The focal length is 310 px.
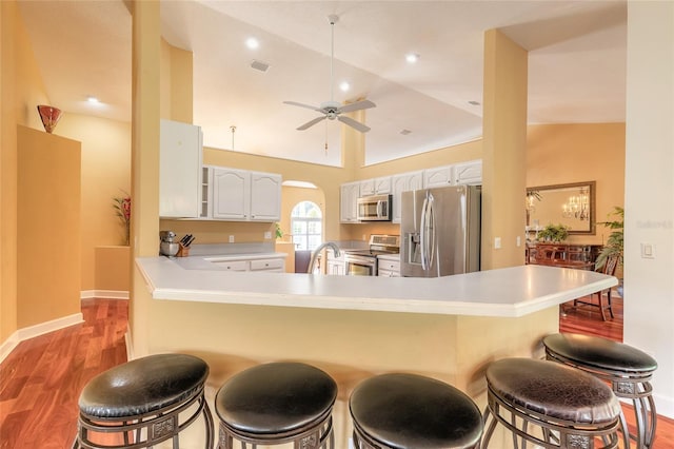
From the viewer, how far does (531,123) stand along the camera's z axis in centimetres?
644

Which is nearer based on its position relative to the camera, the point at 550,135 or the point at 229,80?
the point at 229,80

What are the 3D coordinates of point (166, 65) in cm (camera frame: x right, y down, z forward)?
(-203, -189, 365)

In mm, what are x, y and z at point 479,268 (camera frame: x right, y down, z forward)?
(1455, 446, 3115)

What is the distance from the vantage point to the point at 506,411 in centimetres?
160

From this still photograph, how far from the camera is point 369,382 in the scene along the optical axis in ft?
3.89

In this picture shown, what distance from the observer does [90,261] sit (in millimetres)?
5297

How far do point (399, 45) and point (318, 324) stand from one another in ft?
10.0

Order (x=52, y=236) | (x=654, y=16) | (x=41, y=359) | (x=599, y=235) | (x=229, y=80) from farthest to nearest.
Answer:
(x=599, y=235) → (x=229, y=80) → (x=52, y=236) → (x=41, y=359) → (x=654, y=16)

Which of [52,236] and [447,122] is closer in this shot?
[52,236]

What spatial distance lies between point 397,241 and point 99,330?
4207 mm

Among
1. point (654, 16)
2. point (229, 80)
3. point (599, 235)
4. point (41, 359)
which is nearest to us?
point (654, 16)

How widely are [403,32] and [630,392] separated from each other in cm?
314

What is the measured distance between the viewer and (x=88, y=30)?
3.23 m

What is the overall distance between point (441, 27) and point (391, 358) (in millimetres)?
2960

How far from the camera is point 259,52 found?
390cm

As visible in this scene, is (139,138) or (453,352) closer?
(453,352)

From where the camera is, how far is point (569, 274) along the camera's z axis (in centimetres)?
167

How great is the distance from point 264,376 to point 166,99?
360 cm

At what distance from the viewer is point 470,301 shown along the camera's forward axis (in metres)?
1.04

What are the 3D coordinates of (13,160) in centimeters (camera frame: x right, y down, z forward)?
(-326, -64, 307)

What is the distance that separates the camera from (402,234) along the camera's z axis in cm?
404

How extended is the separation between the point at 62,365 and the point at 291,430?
9.57ft
